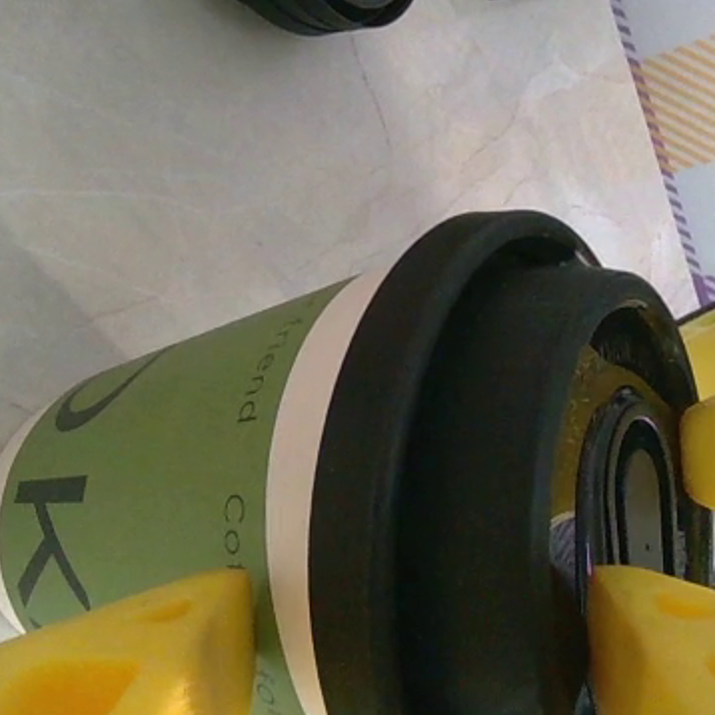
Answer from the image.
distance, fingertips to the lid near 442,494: 0.7 in
